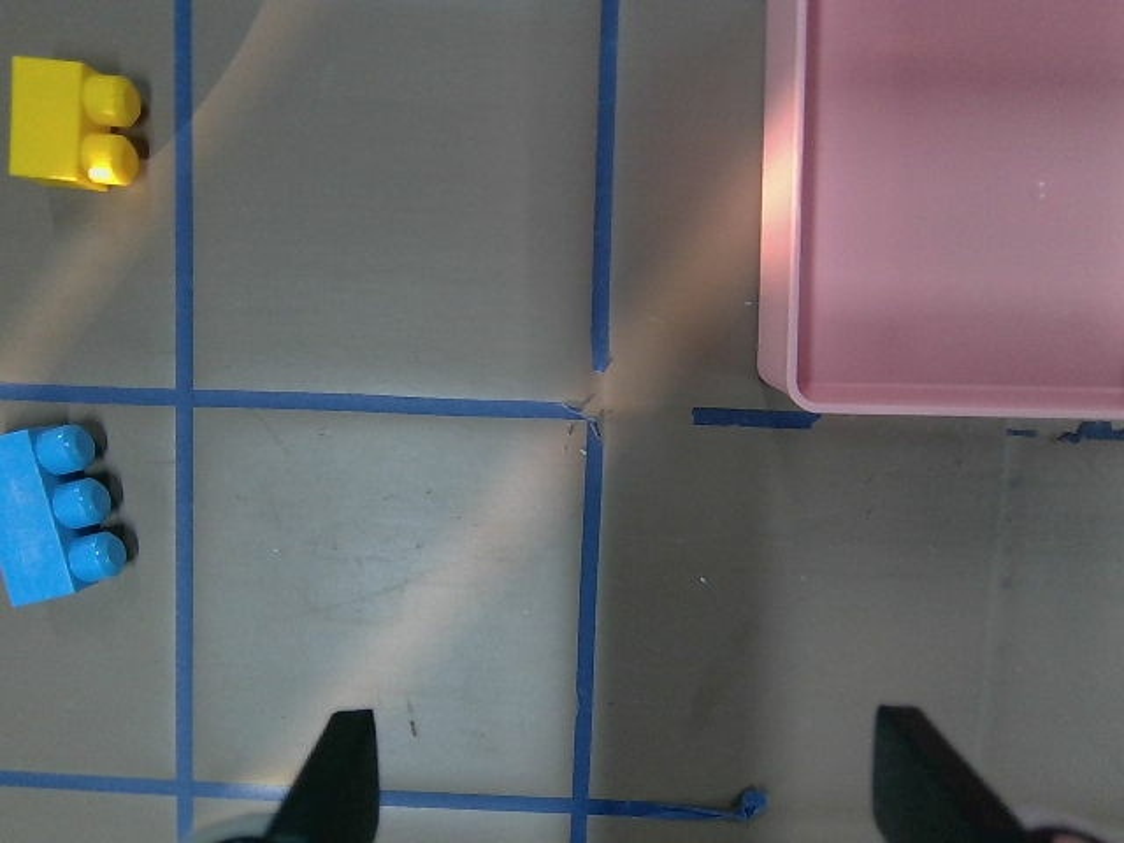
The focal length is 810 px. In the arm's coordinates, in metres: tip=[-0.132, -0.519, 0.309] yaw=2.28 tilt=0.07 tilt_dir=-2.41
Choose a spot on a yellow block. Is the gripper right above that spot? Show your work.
Yellow block: pixel (67, 120)
Going straight down, the gripper lands at: (593, 500)
Gap right in the image ≈ -0.275 m
Gap up in the image ≈ 0.214 m
Image right, in the arm's axes = (cos(yaw), sin(yaw)) = (cos(2.28), sin(2.28)) = (-0.651, 0.759)
Image up, in the arm's axes = (-sin(yaw), cos(yaw)) = (-0.759, -0.651)
Move = gap right * image right + gap up * image up = -0.275 * (-0.651, 0.759) + 0.214 * (-0.759, -0.651) = (0.017, -0.348) m
Goal = tip + move = (-0.132, -0.519) + (0.017, -0.348) = (-0.115, -0.867) m
Length of the move = sqrt(0.017^2 + (-0.348)^2) = 0.348 m
Lined up (within 0.02 m)? 0.348 >= 0.02, so no
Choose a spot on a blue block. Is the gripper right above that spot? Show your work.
Blue block: pixel (53, 513)
Going straight down, the gripper lands at: (593, 500)
Gap right in the image ≈ -0.300 m
Gap up in the image ≈ 0.003 m
Image right, in the arm's axes = (cos(yaw), sin(yaw)) = (cos(2.28), sin(2.28)) = (-0.651, 0.759)
Image up, in the arm's axes = (-sin(yaw), cos(yaw)) = (-0.759, -0.651)
Move = gap right * image right + gap up * image up = -0.300 * (-0.651, 0.759) + 0.003 * (-0.759, -0.651) = (0.193, -0.230) m
Goal = tip + move = (-0.132, -0.519) + (0.193, -0.230) = (0.061, -0.749) m
Length of the move = sqrt(0.193^2 + (-0.230)^2) = 0.300 m
Lined up (within 0.02 m)? 0.300 >= 0.02, so no
